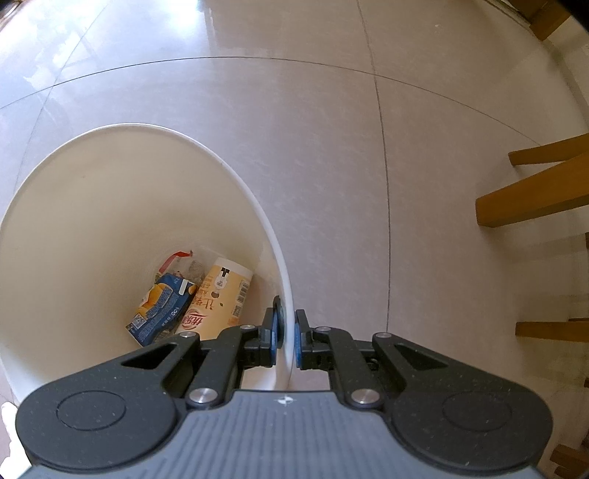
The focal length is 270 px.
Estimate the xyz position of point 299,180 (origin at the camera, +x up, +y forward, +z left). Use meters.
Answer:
(0.126, 0.423, -0.009)

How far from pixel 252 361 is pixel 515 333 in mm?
672

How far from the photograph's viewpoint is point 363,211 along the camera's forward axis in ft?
1.419

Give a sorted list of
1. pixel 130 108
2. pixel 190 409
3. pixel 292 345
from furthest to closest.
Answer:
pixel 130 108 > pixel 292 345 > pixel 190 409

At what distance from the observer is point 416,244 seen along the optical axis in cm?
44.1

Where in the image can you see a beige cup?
[219,297]

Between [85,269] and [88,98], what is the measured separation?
18.35 inches

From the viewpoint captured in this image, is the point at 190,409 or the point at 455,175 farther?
the point at 455,175

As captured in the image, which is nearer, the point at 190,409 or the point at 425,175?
the point at 190,409

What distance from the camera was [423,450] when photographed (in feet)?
0.128

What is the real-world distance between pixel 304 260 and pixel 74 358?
0.331 m

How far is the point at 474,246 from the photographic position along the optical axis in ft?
1.513

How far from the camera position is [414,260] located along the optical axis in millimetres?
437

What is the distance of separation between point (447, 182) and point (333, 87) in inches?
11.63

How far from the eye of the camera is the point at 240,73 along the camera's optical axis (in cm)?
43.1

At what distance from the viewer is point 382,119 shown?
0.459 meters

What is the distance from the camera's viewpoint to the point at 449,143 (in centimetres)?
47.8

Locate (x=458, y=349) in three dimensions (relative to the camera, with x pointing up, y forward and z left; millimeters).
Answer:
(-173, 435, -320)
